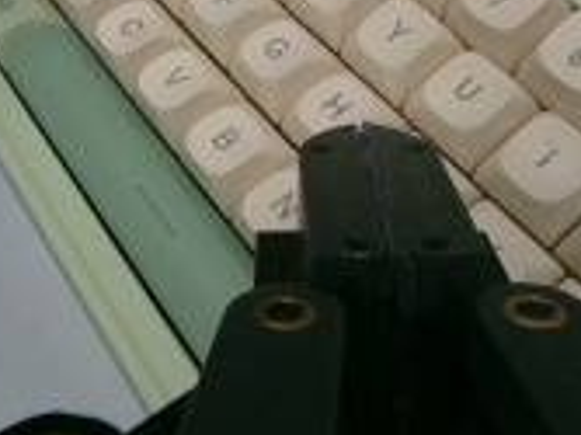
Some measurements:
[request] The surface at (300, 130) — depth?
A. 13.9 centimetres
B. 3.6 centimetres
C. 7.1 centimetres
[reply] A.
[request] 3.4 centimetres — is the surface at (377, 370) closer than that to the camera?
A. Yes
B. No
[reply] B.
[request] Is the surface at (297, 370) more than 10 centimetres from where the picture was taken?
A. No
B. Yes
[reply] A.
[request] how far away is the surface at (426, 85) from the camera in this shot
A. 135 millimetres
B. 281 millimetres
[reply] A.
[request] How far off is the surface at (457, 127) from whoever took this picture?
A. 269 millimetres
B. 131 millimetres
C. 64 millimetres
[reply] B.
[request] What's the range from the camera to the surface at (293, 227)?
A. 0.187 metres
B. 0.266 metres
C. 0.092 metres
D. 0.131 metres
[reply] D.
